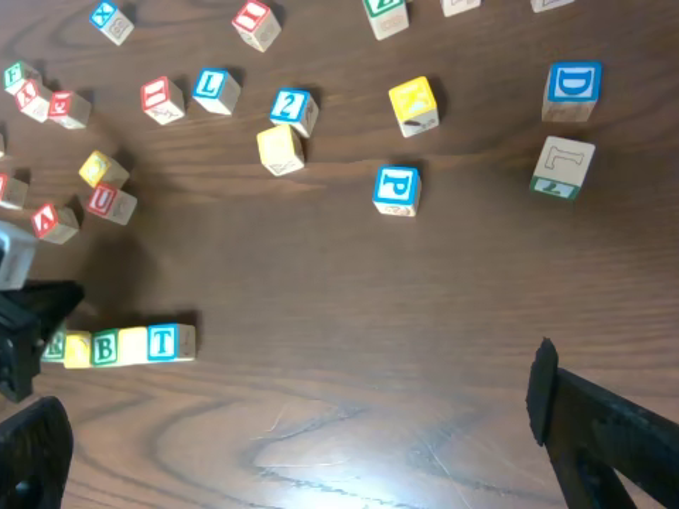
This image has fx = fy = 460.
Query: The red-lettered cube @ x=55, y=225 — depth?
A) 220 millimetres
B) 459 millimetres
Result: B) 459 millimetres
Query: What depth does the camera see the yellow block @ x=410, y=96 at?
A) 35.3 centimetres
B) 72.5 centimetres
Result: A) 35.3 centimetres
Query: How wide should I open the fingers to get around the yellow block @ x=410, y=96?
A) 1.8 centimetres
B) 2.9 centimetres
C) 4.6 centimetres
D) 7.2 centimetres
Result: B) 2.9 centimetres
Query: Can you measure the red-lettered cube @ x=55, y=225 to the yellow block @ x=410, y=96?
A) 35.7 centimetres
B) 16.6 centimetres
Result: A) 35.7 centimetres
